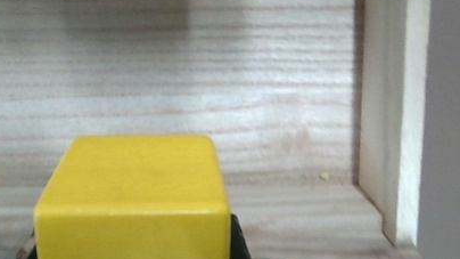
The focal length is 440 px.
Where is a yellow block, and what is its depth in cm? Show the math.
Position in the image: (132, 211)
Opposite edges: (37, 241), (229, 241)
Size in the image = 229 - 37 = 192 px
Physical size ≈ 4.9 cm
Depth = focal length * physical size / size in the image = 440 * 4.9 / 192 = 11.2 cm
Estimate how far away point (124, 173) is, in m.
0.13
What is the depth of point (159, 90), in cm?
25.6
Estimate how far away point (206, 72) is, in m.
0.25
